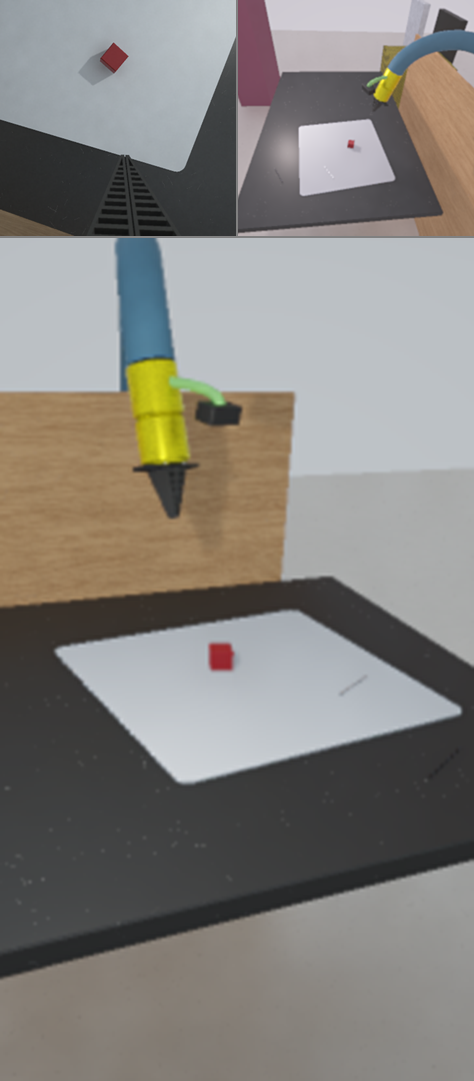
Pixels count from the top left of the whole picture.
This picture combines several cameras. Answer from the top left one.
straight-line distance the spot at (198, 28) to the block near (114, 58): 0.15 metres
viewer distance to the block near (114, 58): 0.26 metres
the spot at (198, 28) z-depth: 0.30 metres
